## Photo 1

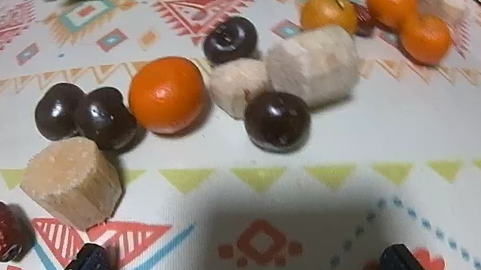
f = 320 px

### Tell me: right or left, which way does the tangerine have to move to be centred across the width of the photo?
right

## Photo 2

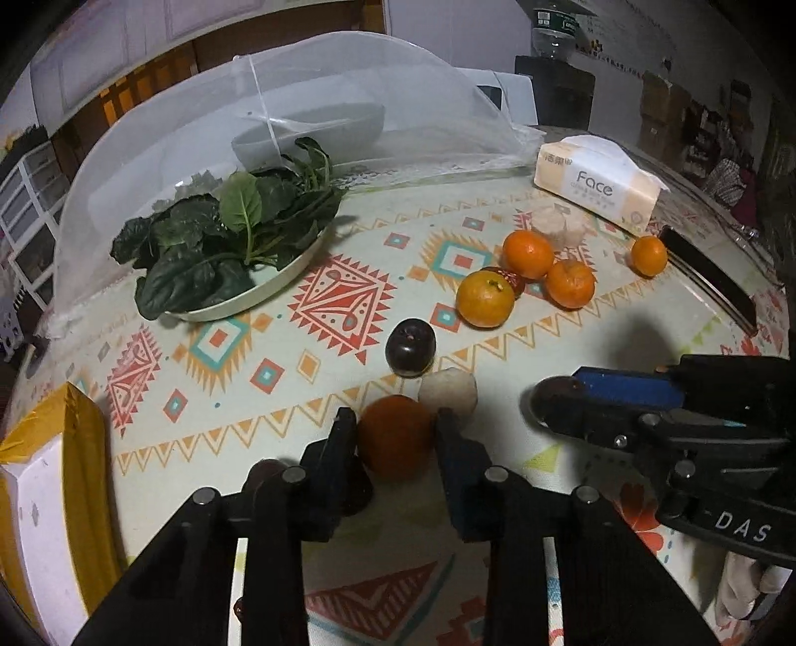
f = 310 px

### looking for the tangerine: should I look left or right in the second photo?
right

